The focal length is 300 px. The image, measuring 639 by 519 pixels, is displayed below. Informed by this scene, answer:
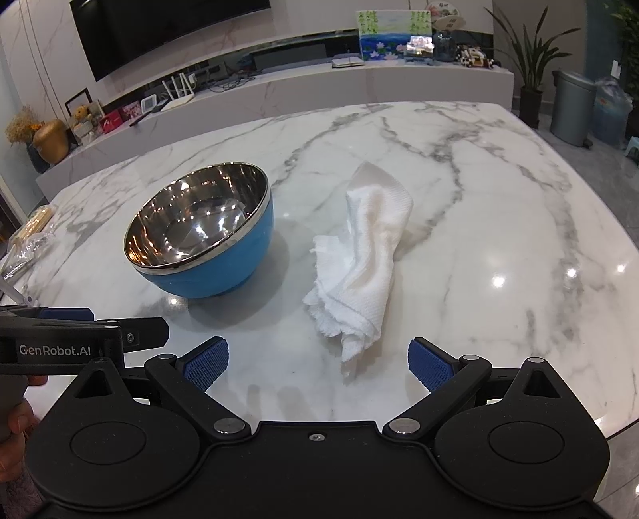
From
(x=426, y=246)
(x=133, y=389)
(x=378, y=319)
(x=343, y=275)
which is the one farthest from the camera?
(x=426, y=246)

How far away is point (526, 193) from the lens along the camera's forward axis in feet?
0.877

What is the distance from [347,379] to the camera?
17.9 cm

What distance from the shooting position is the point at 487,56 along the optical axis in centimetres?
107.5

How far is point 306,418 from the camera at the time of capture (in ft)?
0.542

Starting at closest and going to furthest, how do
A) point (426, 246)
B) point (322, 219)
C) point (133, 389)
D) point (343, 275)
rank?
point (133, 389) < point (343, 275) < point (426, 246) < point (322, 219)

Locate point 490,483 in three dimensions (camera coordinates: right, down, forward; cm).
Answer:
(3.0, 3.7, 3.5)

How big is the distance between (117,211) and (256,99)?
3.753ft

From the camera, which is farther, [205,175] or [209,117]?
[209,117]

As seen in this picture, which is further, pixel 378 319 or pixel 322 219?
pixel 322 219

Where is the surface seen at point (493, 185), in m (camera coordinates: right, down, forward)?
(0.195, -0.094, 0.284)

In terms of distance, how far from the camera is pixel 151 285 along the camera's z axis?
26.5 cm

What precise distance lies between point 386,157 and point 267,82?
46.52 inches

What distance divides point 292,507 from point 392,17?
171.0 cm

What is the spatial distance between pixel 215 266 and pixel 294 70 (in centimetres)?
151.6

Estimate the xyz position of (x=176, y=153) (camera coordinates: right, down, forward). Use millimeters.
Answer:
(-273, -220, 494)

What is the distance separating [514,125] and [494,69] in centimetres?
115.0

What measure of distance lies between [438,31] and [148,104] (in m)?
1.713

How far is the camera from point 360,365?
18.4 cm

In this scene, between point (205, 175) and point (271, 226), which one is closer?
point (271, 226)

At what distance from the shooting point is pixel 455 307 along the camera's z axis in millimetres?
199

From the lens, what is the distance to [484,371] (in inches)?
3.01

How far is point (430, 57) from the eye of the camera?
1102 mm
